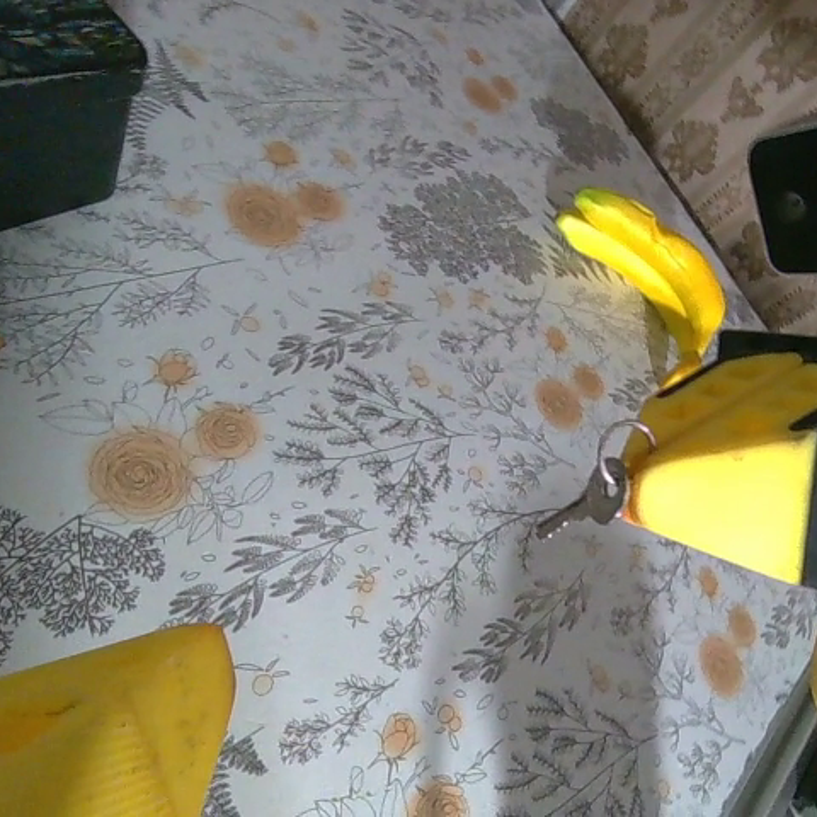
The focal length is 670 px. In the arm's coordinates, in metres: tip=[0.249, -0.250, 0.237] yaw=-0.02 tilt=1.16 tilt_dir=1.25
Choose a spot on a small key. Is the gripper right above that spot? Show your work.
Small key: at (599, 502)
Going straight down, the gripper lands at: (191, 791)
Offset right in the picture ≈ 0.036 m
Offset up in the picture ≈ 0.043 m
Picture right, in the arm's axes = (cos(yaw), sin(yaw)) = (cos(-0.02), sin(-0.02)) = (1.000, -0.020)
Picture up, in the arm's axes = (-sin(yaw), cos(yaw)) = (0.020, 1.000)
Move = offset right × picture right + offset up × picture up = 0.036 × (1.000, -0.020) + 0.043 × (0.020, 1.000) = (0.037, 0.042) m
Target = tip + move = (0.249, -0.250) + (0.037, 0.042) = (0.286, -0.208) m
Distance to move = √(0.037² + 0.042²) = 0.056 m
Lined up (within 0.02 m)? 0.056 ≥ 0.02, so no
